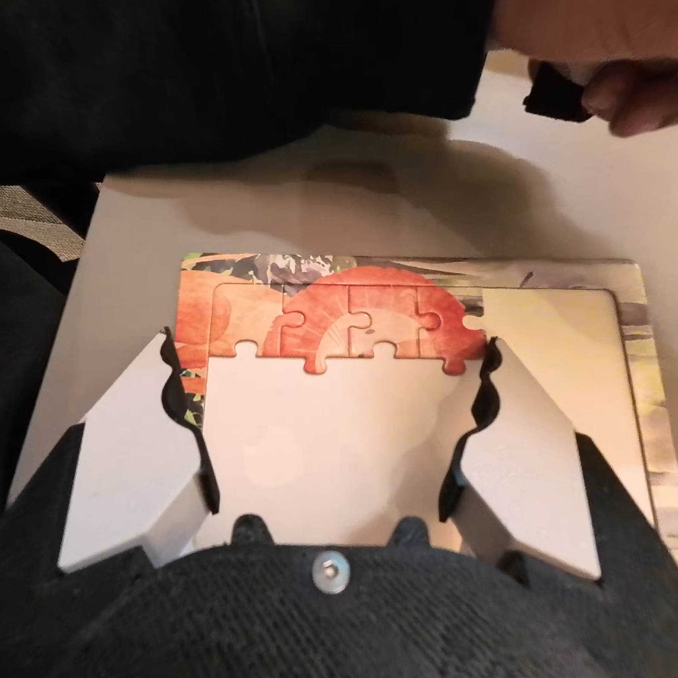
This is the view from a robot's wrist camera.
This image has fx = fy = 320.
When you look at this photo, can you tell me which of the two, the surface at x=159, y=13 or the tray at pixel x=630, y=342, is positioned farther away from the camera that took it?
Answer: tray at pixel x=630, y=342
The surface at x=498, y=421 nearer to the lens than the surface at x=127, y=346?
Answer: Yes
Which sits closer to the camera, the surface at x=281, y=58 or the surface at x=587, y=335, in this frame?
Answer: surface at x=281, y=58
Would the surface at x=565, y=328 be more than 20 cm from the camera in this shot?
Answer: No
